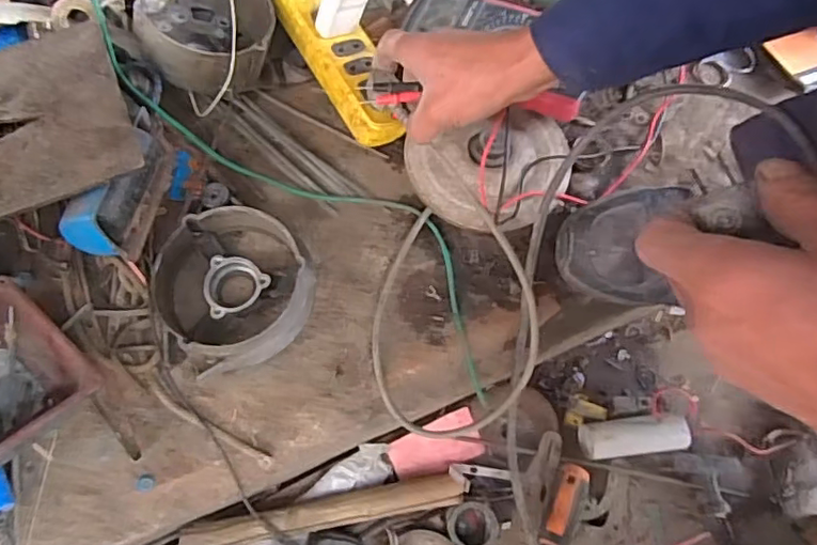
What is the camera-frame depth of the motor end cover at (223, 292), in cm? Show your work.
Opposite edges: (231, 205), (231, 372)
Physical size across the line of sight ≈ 13.4 cm
Size in pixels = 372 − 205 = 167 px
Focal length ≈ 610 px
Depth = focal length × physical size / size in pixels = 610 × 13.4 / 167 = 48.9 cm
